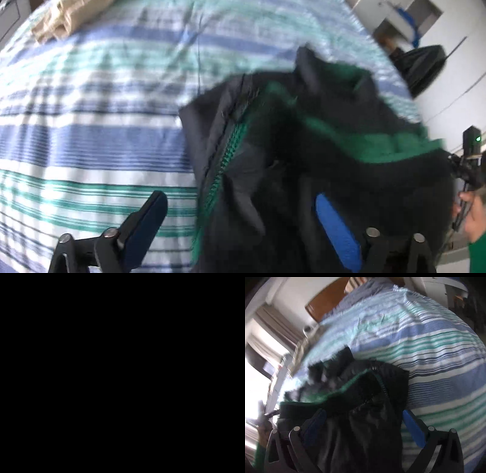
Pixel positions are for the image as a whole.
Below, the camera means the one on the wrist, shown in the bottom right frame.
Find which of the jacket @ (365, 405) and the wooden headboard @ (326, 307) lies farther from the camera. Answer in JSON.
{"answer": "wooden headboard"}
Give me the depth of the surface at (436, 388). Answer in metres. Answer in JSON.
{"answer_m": 0.143}
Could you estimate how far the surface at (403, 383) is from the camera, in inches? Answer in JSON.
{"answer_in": 6.9}
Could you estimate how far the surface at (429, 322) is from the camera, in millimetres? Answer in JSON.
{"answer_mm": 199}
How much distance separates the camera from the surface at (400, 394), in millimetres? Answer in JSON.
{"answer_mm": 170}
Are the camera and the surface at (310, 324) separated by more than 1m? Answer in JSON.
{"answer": true}
